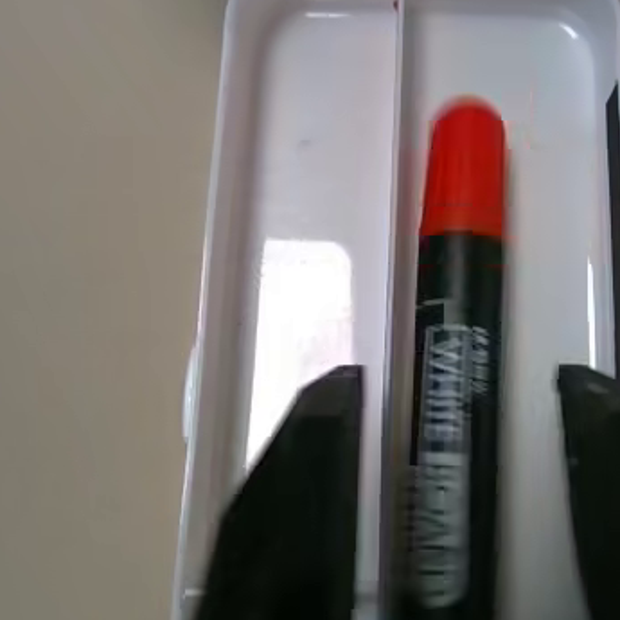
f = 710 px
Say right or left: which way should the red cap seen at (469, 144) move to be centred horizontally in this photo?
Left.
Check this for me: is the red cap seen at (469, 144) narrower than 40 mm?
Yes.
